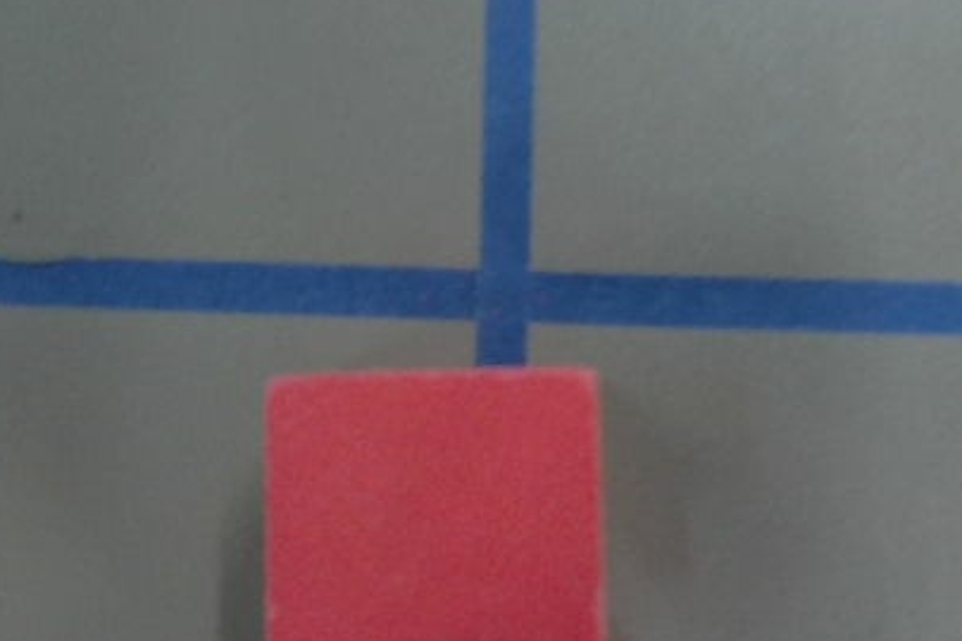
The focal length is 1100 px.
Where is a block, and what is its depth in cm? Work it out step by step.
Position in the image: (434, 496)
Edge pixels: (267, 544), (601, 544)
Apparent size = 601 - 267 = 334 px
Real size ≈ 5.0 cm
Distance from the camera = focal length · real size / apparent size = 1100 · 5.0 / 334 = 16.5 cm
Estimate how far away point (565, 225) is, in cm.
21.6
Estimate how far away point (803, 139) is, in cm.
21.4
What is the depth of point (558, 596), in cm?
16.2
